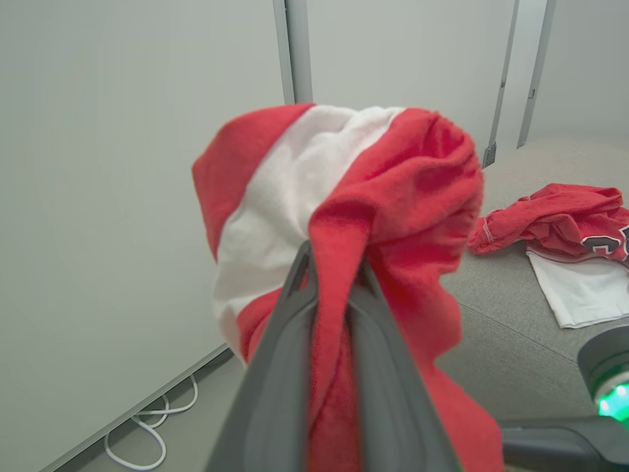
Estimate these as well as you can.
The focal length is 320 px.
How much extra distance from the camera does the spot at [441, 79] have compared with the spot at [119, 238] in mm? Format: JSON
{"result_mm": 445}

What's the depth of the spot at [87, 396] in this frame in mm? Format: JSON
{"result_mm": 586}

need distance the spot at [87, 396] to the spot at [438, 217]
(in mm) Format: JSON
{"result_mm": 718}

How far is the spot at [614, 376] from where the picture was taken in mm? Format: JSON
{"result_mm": 112}

